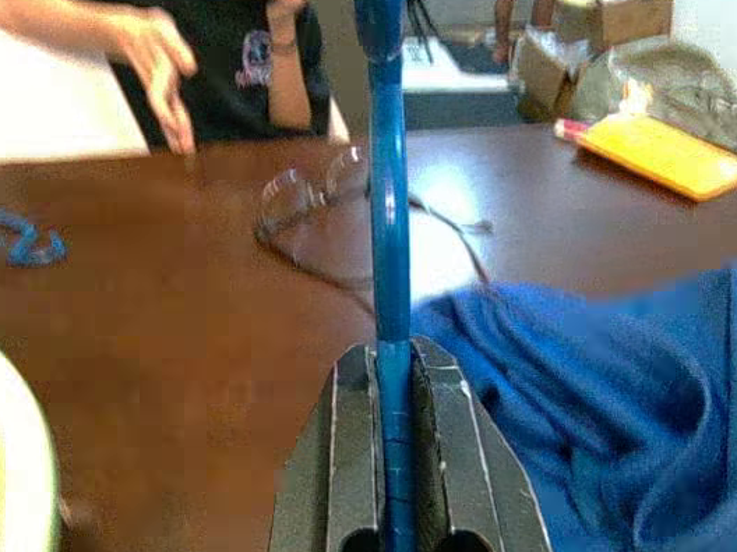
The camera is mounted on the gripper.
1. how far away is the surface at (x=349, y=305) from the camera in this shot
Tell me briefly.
Its depth is about 0.407 m.
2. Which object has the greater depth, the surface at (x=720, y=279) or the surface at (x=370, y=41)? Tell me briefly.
The surface at (x=720, y=279) is the farther one.
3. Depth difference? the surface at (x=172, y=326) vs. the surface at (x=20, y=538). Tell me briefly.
The surface at (x=172, y=326) is farther by 0.228 m.
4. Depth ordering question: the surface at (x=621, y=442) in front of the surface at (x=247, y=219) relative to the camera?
yes
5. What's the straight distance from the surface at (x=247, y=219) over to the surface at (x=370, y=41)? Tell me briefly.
Close to 0.424 m.
